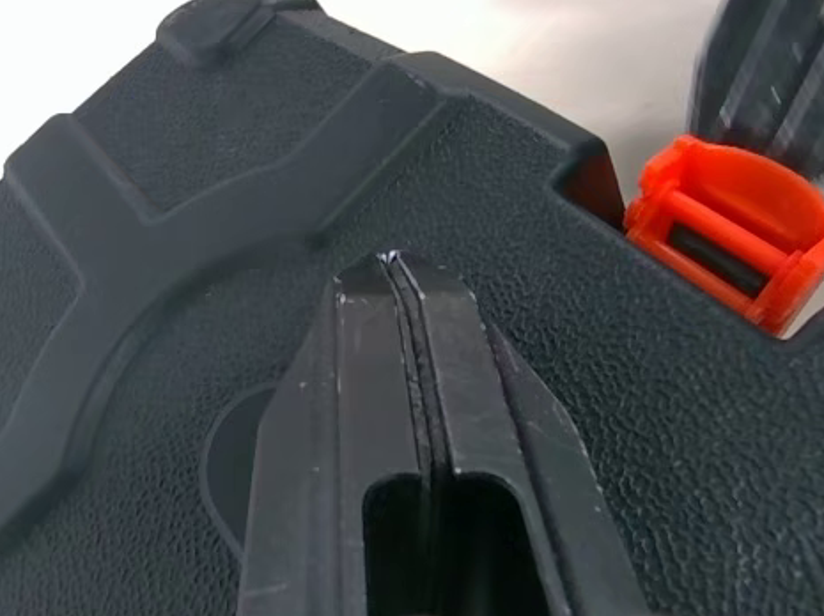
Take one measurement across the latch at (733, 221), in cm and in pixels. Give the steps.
Actual size: about 3.0 cm
Endpoints: (646, 163), (821, 280)
Size in pixels = sqrt((821 - 646)^2 + (280 - 163)^2) = 211 px
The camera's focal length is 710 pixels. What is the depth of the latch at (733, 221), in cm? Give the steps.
Distance from the camera = focal length * actual size / size in pixels = 710 * 3.0 / 211 = 10.1 cm
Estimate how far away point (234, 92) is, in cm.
14.0
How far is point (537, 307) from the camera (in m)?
0.098
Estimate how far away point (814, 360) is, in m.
0.084
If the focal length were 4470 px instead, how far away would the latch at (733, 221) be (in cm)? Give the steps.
Distance from the camera = focal length * actual size / size in pixels = 4470 * 3.0 / 211 = 63.6 cm
